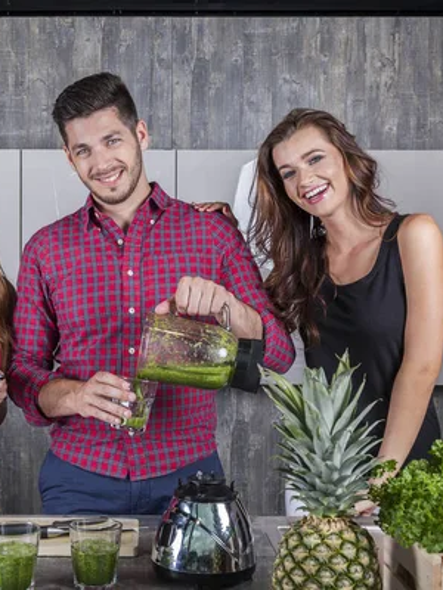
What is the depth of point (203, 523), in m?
1.341
